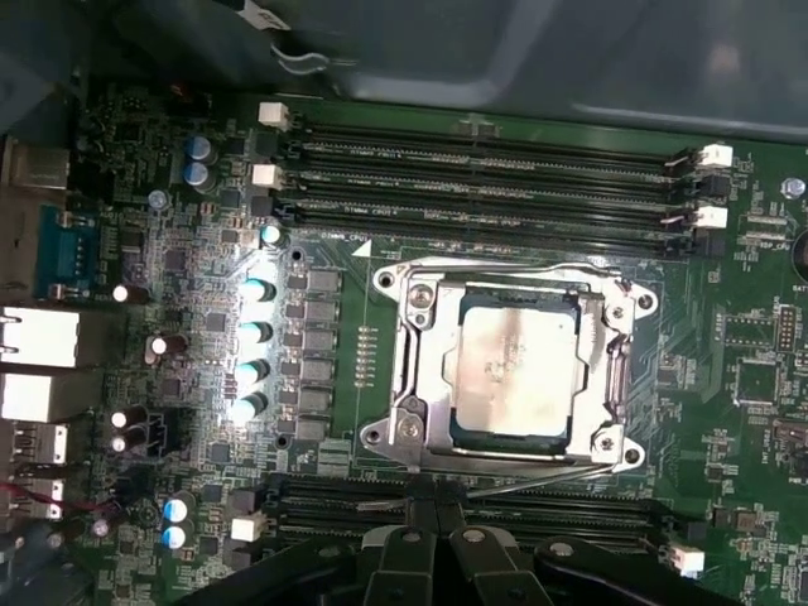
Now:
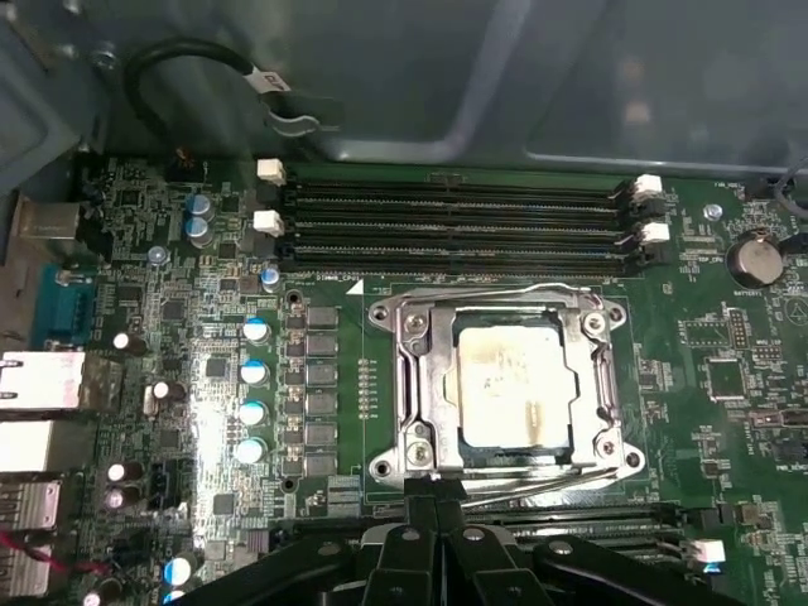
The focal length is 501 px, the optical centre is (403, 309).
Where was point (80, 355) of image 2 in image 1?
[74, 315]
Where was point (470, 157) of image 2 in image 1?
[508, 104]
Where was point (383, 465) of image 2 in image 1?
[374, 433]
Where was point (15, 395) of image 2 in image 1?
[17, 350]
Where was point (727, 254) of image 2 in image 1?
[797, 241]
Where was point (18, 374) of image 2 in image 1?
[18, 330]
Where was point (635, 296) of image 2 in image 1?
[674, 282]
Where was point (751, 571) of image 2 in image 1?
[732, 574]
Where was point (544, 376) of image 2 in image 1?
[551, 366]
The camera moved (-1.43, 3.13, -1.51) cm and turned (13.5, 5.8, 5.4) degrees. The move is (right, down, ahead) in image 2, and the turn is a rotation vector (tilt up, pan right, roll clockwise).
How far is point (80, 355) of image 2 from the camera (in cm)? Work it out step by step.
In image 1: (74, 315)
Lens distortion: small
Without the rotation = (74, 315) rotated by (-13.5, -5.8, -5.4) degrees = (-12, 479)
Parallax in y = 479 − 355 = 124 px
Pixels from centre = 479 − 309 = 170 px
Depth = (focal length × move down − pixels from centre × move ahead) / parallax = (501 × 3.13 − 170 × (-1.51)) / 124 = (1568.13 − (-256.7)) / 124 = 1824.83 / 124 = 14.7 cm
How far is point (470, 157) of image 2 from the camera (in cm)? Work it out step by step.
In image 1: (508, 104)
Lens distortion: small
Without the rotation = (508, 104) rotated by (-13.5, -5.8, -5.4) degrees = (438, 228)
Parallax in y = 228 − 157 = 71 px
Pixels from centre = 228 − 309 = -81 px
Depth = (focal length × move down − pixels from centre × move ahead) / parallax = (501 × 3.13 − (-81) × (-1.51)) / 71 = (1568.13 − 122.31) / 71 = 1445.82 / 71 = 20.4 cm
